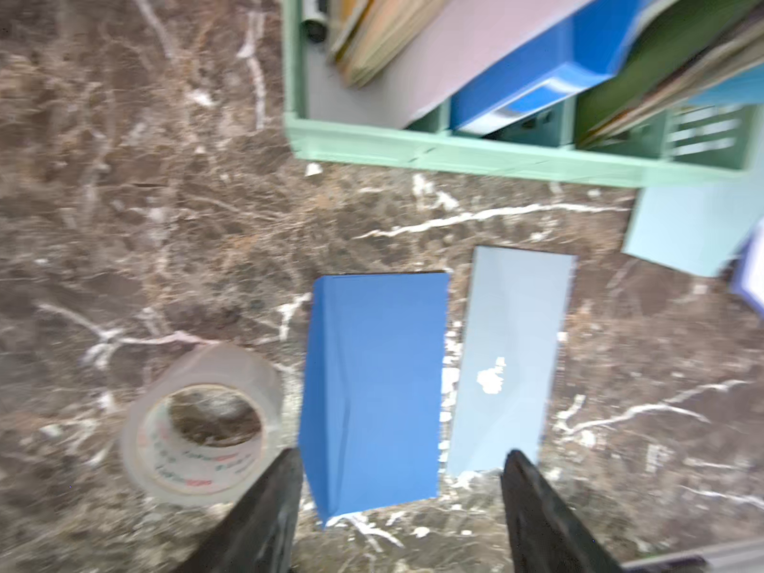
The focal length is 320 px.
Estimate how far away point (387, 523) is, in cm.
32.5
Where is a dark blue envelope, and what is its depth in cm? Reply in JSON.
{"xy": [376, 386], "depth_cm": 29.2}
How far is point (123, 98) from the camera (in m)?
0.209
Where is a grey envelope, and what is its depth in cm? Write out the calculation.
Location: (510, 356)
Opposite edges: (496, 468), (525, 250)
Apparent size = sqrt((525 - 496)^2 + (468 - 250)^2) = 220 px
Real size ≈ 22.0 cm
Distance from the camera = focal length * real size / apparent size = 320 * 22.0 / 220 = 32.0 cm
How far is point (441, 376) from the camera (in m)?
0.306
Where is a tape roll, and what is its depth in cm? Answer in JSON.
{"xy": [202, 427], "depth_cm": 26.1}
